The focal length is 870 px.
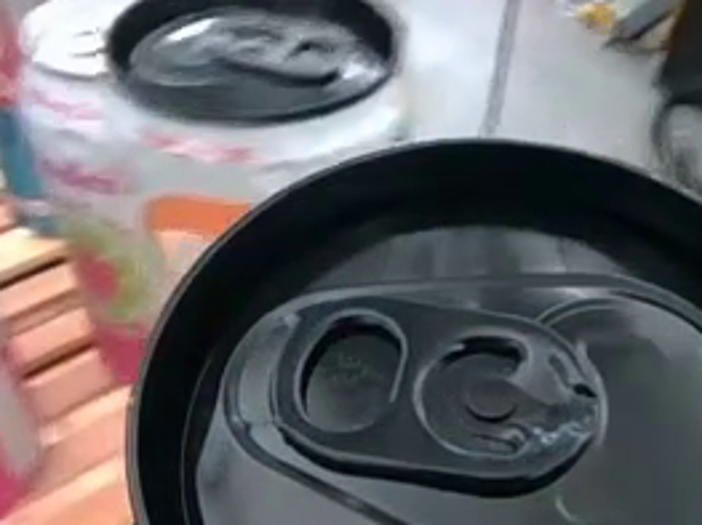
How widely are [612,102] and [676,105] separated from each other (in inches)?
9.06

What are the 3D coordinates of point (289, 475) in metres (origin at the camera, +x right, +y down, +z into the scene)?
(-0.005, 0.018, 0.072)

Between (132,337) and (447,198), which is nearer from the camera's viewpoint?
(447,198)

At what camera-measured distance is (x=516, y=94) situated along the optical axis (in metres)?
2.46

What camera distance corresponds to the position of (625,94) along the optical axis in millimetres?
2461

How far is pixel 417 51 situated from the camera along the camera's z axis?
2613 mm

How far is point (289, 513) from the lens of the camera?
2.77 inches

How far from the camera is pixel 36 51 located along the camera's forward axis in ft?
0.78

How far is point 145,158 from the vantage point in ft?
0.50

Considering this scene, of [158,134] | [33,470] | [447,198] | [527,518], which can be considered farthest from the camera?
[33,470]

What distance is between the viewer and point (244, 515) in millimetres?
72

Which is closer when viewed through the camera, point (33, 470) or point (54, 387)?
point (33, 470)

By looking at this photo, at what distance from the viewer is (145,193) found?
15.8 cm

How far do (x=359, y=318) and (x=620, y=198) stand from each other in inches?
1.17

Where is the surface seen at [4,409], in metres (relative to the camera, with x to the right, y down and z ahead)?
(-0.099, 0.042, 0.249)

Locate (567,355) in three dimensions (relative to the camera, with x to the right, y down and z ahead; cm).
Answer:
(1.9, 0.8, 7.4)

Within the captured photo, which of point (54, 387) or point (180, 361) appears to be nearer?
point (180, 361)

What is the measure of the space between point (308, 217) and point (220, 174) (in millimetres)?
62

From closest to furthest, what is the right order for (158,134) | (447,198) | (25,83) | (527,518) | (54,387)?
(527,518)
(447,198)
(158,134)
(25,83)
(54,387)

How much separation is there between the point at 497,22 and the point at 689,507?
9.313ft

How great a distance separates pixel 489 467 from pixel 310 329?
0.071 ft

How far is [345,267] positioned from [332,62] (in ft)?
0.26

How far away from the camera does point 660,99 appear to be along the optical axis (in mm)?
2420
